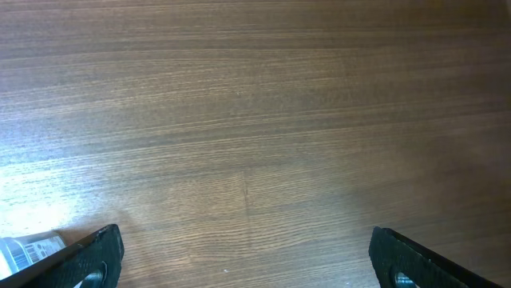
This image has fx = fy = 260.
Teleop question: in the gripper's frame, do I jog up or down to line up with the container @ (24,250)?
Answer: down
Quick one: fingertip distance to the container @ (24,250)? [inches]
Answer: 9.7
